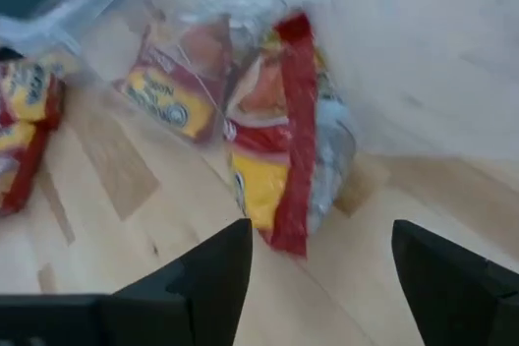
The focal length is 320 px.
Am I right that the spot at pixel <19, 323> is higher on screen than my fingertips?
No.
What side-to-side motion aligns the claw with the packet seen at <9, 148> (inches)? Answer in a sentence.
The left/right displacement of the packet seen at <9, 148> relative to the tool tip is 12.6 in left.
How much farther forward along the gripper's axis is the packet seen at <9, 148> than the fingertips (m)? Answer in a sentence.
For the fingertips to be even with the packet seen at <9, 148>, the arm must advance 0.233 m.
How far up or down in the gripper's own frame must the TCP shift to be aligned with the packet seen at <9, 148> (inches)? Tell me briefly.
Move the gripper 1.3 in down.
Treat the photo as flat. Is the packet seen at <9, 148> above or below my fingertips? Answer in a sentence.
In the photo, the packet seen at <9, 148> is above the fingertips.
